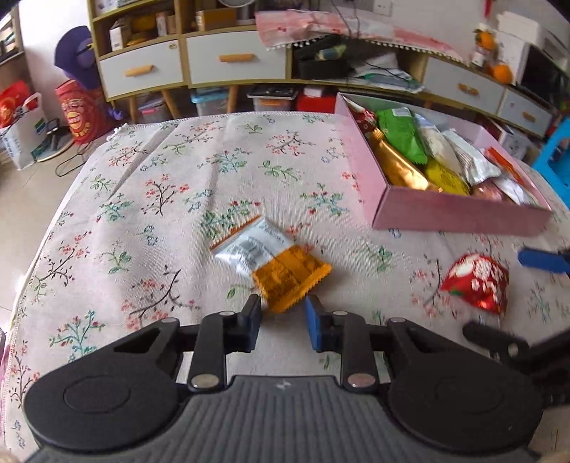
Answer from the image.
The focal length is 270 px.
(1) Tell me which of the surface at (258, 57) and the long pink cardboard box at (452, 217) is more distant from the lens.
Solution: the surface at (258, 57)
(2) The floral tablecloth at (150, 199) and the surface at (392, 109): which of them is farther from the lens?
Solution: the surface at (392, 109)
(3) In this picture, how far from the camera is the flat silver-and-orange snack packet at (271, 263)?
Solution: 0.173 meters
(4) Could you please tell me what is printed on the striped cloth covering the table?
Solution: The cloth isn't striped; it has a pattern of small flowers and leafy sprigs on a pale background.
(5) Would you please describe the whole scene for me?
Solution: A table covered with a patterned cloth stands in a cluttered room, with a packet lying on it and an open box of colourful packets towards the back right. Black gripper parts reach in from the bottom edge, and more dark mechanical parts are at the right beside a red packet. Behind the table are cabinets with pale drawers, storage containers and various household items.
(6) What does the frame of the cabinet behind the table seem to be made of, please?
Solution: It looks like wood.
